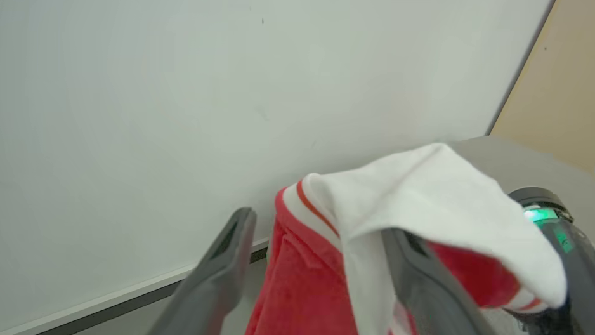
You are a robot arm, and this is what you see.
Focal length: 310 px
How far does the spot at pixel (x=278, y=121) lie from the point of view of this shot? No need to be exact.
about 70 centimetres
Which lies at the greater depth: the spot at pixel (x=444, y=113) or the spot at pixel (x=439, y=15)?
the spot at pixel (x=444, y=113)
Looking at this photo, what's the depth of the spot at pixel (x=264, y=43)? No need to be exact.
about 60 centimetres
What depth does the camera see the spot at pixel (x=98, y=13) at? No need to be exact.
about 42 centimetres
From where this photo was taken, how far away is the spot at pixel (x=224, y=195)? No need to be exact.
about 69 centimetres
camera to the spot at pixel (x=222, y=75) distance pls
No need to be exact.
about 57 centimetres
